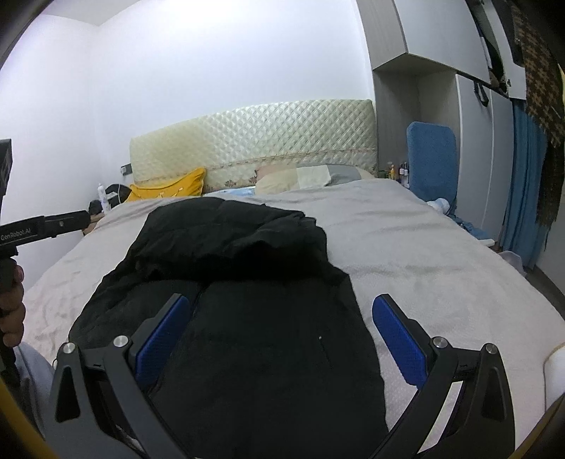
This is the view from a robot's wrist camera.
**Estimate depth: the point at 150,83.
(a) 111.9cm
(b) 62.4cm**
a

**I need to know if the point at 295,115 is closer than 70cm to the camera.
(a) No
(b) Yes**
a

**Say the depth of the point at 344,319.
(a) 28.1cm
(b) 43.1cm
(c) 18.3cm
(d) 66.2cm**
a

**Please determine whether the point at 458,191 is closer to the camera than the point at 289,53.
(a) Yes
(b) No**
a

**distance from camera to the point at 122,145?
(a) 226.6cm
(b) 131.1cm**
b

